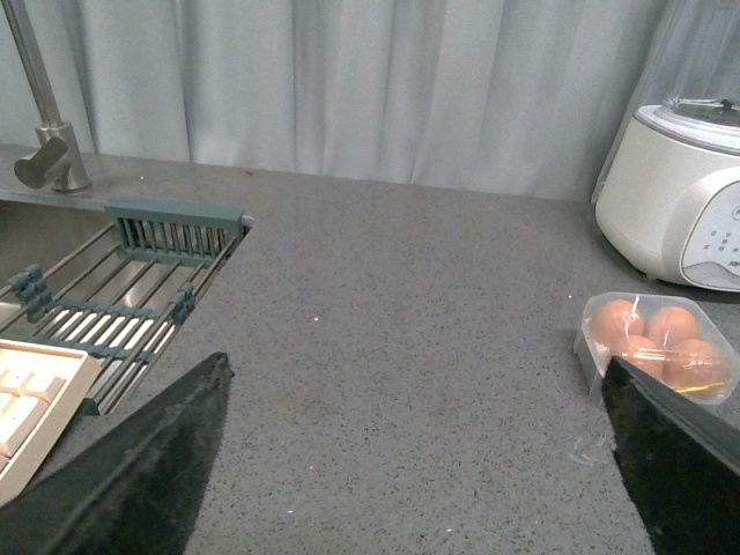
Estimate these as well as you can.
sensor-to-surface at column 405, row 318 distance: 18 in
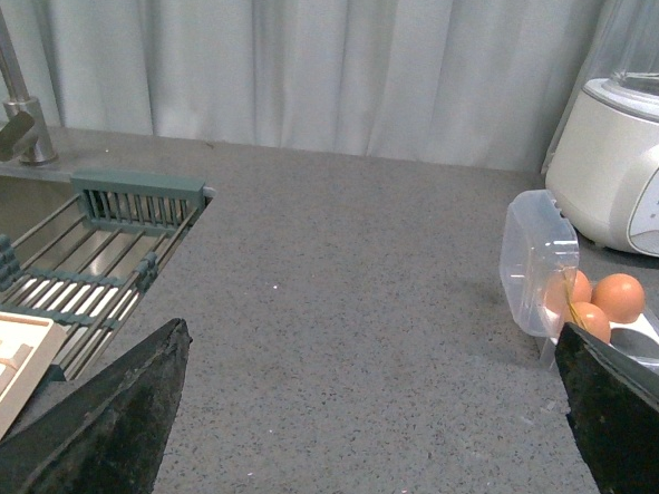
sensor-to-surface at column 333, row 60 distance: 27 in
